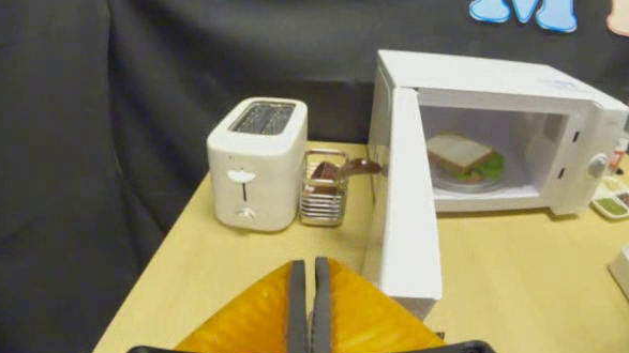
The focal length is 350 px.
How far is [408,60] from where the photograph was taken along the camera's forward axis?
60.6cm

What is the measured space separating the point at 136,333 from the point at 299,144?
15.59 inches

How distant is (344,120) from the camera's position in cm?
79.6

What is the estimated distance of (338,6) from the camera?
0.67m

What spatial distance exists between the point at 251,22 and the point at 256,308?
71.4cm

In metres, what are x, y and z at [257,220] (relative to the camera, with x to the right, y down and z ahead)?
(-0.087, 0.081, 0.528)

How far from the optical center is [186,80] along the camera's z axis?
765 mm

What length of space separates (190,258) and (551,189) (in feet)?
2.13

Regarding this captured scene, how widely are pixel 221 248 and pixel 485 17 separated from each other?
838 mm

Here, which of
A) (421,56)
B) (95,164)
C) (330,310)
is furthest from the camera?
(95,164)

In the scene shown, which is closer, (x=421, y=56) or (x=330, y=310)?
(x=330, y=310)

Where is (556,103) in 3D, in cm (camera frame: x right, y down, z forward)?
(38.8, -10.9, 43.6)

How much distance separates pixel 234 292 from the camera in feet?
1.42

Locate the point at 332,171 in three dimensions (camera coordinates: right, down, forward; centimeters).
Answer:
(3.0, -0.8, 57.2)

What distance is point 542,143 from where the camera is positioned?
0.56 m

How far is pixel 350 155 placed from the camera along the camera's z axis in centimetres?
77.6

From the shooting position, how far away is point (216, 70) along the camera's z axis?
73.8cm

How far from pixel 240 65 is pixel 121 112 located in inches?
14.80

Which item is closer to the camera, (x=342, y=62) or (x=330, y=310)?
(x=330, y=310)

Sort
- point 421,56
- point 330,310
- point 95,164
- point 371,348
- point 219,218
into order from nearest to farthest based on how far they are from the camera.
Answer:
1. point 371,348
2. point 330,310
3. point 219,218
4. point 421,56
5. point 95,164

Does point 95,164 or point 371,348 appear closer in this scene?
point 371,348

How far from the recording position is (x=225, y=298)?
41.8 cm

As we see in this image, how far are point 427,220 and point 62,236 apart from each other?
836mm
